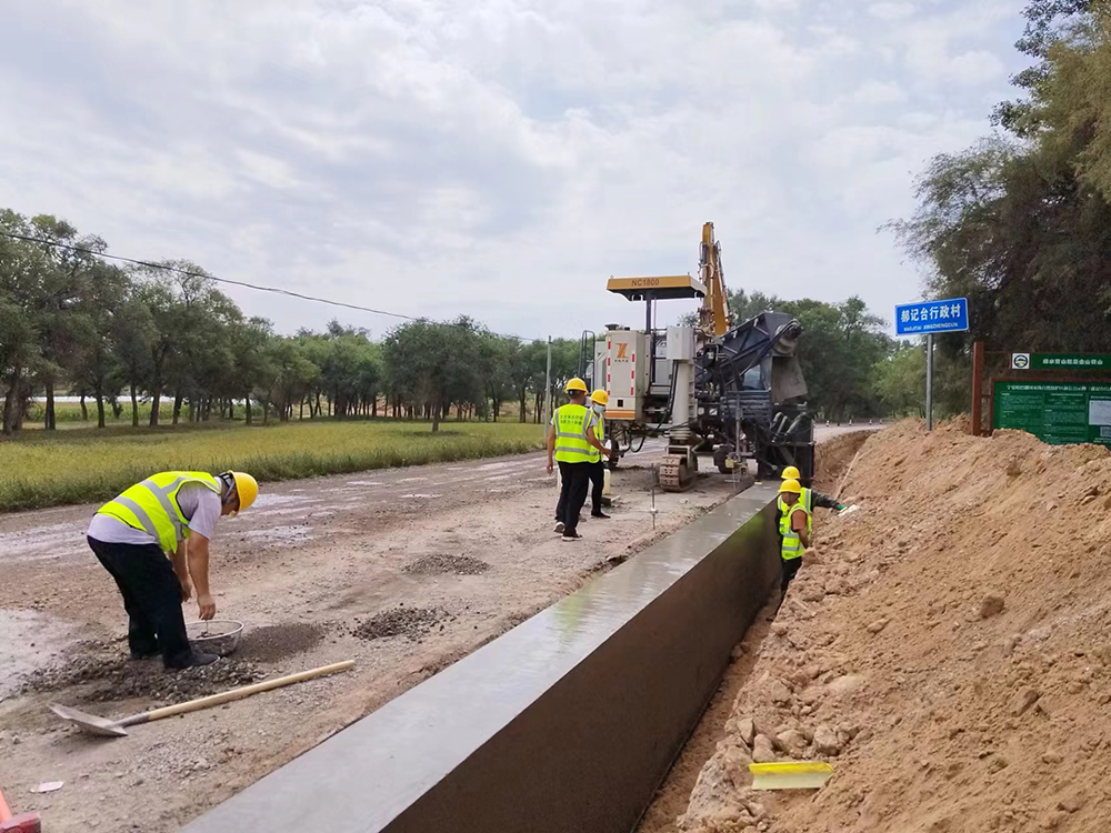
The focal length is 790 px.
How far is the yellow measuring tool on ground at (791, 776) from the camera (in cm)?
357.6
